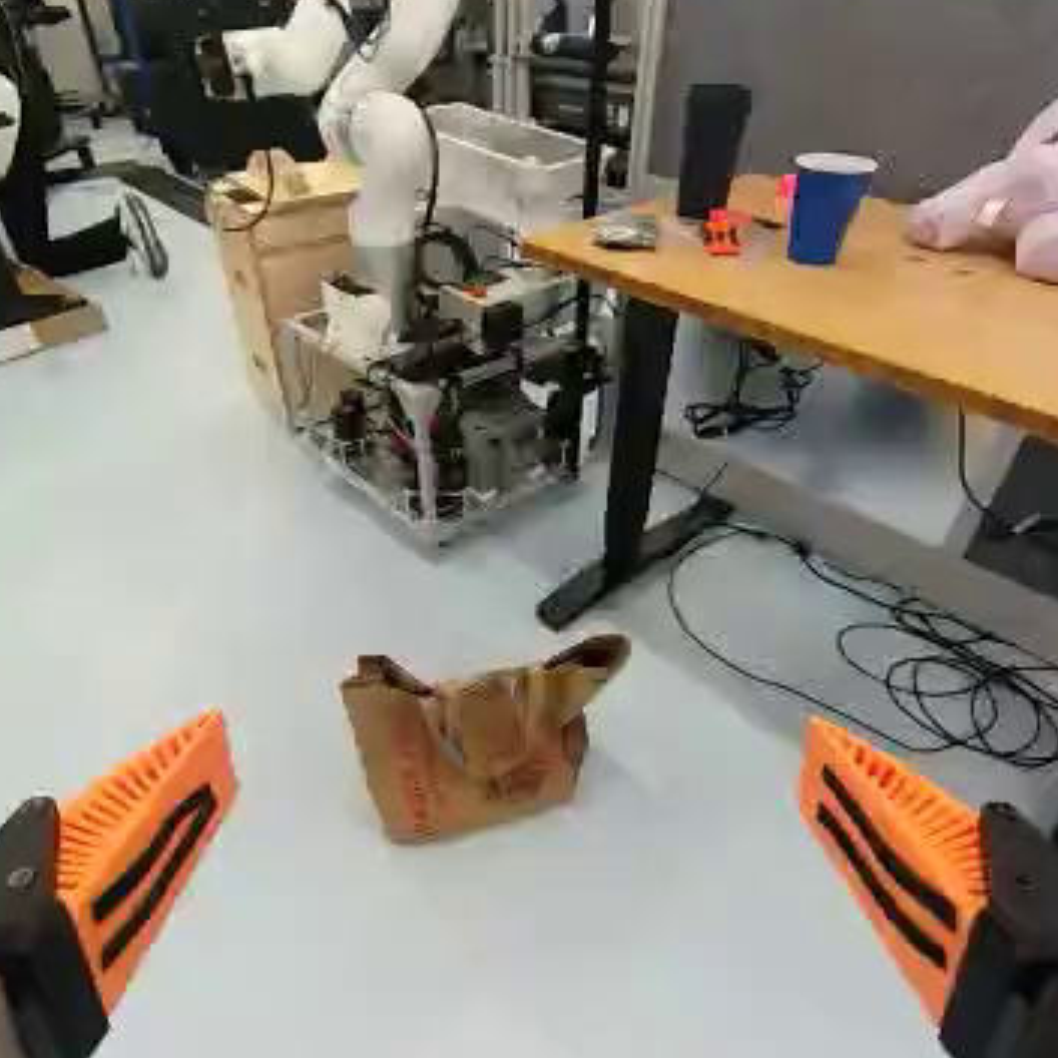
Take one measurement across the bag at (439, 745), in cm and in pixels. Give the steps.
Actual size: about 33.2 cm
Opposite edges: (358, 753), (588, 732)
Size in the image = sqrt((588 - 358)^2 + (753 - 732)^2) = 231 px
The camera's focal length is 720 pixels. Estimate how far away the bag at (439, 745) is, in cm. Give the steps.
Depth = focal length * actual size / size in the image = 720 * 33.2 / 231 = 103.5 cm
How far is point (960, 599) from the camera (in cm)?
139.8
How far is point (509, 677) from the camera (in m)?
0.92
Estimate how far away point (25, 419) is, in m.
2.01
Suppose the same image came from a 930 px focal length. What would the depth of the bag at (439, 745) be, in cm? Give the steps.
Depth = focal length * actual size / size in the image = 930 * 33.2 / 231 = 133.7 cm
